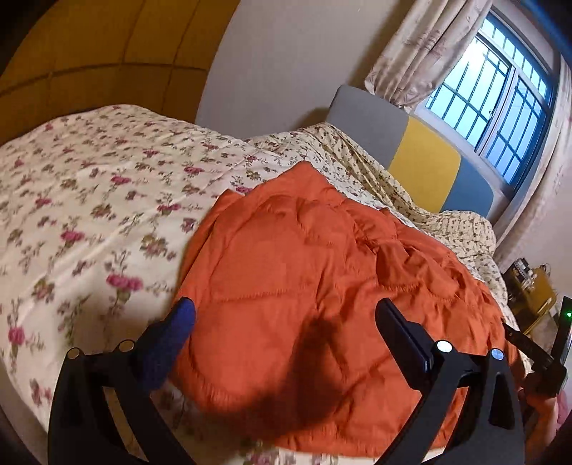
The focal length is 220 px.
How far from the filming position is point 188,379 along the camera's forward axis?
0.09m

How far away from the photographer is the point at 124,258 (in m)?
0.15

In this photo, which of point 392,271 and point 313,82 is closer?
point 392,271

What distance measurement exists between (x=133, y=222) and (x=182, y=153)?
200mm

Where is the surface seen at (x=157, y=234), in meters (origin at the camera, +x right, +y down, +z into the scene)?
(-0.126, -0.006, 0.190)

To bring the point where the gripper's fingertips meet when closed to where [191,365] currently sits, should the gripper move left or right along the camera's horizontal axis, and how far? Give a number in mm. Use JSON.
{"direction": "left", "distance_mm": 50}

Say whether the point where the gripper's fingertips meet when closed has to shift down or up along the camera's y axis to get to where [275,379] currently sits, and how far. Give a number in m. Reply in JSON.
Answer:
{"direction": "down", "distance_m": 0.041}

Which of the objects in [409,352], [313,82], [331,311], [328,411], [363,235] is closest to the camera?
[409,352]

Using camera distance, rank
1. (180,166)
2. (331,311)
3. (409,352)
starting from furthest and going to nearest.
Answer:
(180,166)
(331,311)
(409,352)

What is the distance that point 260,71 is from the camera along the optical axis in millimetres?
1147

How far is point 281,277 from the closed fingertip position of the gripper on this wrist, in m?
0.01

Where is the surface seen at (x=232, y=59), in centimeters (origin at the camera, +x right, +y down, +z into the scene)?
(-37.1, -125.7, 112.6)

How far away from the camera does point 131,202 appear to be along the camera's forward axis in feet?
0.68

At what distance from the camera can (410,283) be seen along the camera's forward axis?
0.16 meters

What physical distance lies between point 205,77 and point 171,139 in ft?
4.42

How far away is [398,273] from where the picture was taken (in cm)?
16.6

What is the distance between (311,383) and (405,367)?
0.184 ft

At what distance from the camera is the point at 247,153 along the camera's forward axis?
0.42 metres

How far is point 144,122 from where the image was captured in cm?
40.1

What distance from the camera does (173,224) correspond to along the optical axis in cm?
20.8

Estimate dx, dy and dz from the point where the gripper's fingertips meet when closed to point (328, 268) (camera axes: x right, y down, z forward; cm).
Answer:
(3.0, -1.4, 2.4)

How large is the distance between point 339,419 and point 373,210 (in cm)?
25.2

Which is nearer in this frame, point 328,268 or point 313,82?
point 328,268

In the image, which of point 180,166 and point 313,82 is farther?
point 313,82

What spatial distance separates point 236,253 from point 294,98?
4.565 ft

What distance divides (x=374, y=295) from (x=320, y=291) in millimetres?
42

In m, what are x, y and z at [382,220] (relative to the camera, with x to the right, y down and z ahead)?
(0.122, -0.024, 0.263)
